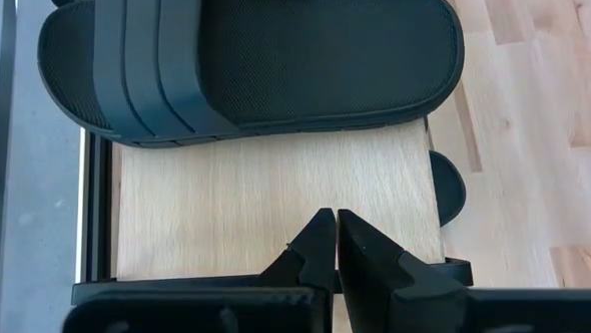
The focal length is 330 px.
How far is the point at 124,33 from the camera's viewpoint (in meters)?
0.171

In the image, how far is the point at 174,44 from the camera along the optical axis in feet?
0.525

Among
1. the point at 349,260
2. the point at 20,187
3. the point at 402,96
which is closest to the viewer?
the point at 349,260

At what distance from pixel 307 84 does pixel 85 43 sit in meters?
0.132

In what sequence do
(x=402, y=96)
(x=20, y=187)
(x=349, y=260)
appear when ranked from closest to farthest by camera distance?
(x=349, y=260), (x=402, y=96), (x=20, y=187)

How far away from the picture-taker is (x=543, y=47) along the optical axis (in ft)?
1.106

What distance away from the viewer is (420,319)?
0.045m

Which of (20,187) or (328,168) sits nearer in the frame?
(328,168)

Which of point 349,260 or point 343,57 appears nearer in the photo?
point 349,260

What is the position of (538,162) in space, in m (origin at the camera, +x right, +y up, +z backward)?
(0.246, 0.003, -0.317)

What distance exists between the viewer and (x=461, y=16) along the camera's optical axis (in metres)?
0.359

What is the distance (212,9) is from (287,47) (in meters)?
0.052

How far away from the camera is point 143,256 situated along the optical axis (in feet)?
0.682

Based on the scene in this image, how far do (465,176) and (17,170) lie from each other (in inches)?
73.11

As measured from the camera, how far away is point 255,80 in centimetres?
19.0

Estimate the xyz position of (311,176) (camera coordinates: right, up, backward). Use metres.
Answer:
(0.010, -0.006, -0.200)

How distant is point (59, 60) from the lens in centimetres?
19.1

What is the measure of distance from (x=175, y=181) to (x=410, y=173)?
148mm

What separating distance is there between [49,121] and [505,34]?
180.6 cm

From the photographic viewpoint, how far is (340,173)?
7.80 inches

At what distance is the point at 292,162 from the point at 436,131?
207 mm

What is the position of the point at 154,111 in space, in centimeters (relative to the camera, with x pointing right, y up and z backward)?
(-7.3, 2.8, -17.1)

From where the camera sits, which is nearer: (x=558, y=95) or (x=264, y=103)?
(x=264, y=103)
